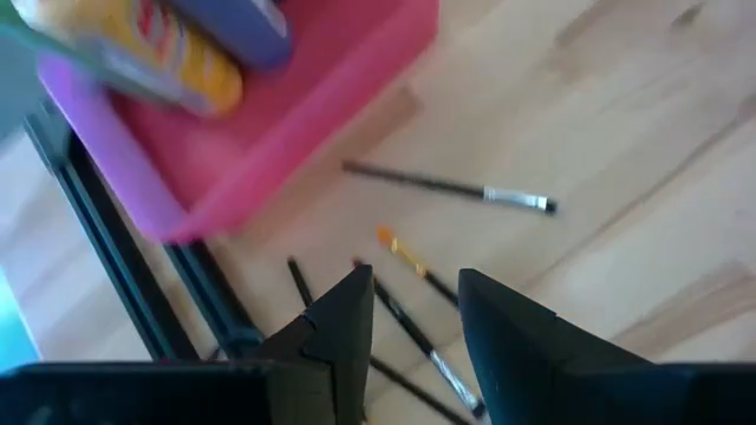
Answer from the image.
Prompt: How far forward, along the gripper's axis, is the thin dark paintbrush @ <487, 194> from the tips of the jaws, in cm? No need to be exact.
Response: 15 centimetres

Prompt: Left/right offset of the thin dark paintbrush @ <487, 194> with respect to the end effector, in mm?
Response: right: 61 millimetres

